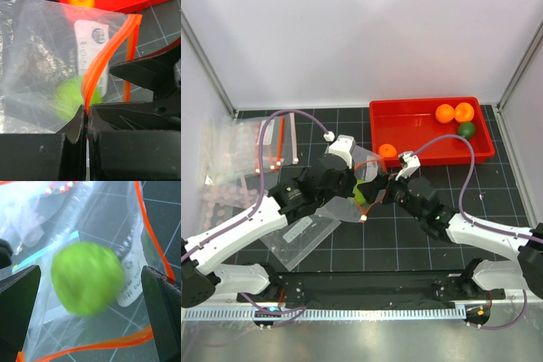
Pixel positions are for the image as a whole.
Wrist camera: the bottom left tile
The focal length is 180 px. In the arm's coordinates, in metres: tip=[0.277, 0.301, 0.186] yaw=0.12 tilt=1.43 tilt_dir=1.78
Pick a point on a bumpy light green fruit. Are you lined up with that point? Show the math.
Bumpy light green fruit: at (85, 273)
Where the gripper would land if it went straight down: (114, 287)
Offset right in the image ~ -0.022 m
Offset up in the image ~ 0.013 m
Image right, in the arm's axes = (cos(yaw), sin(yaw)) = (cos(0.12), sin(0.12)) = (0.993, 0.120)
Image up, in the arm's axes = (-sin(yaw), cos(yaw)) = (-0.120, 0.993)
Move = offset right * image right + offset up * image up = -0.022 * (0.993, 0.120) + 0.013 * (-0.120, 0.993) = (-0.023, 0.010) m
Goal = tip + move = (0.277, 0.301) + (-0.023, 0.010) = (0.254, 0.311) m
Length of the move = sqrt((-0.023)**2 + 0.010**2) = 0.025 m
Lined up (within 0.02 m)? 0.025 >= 0.02, so no
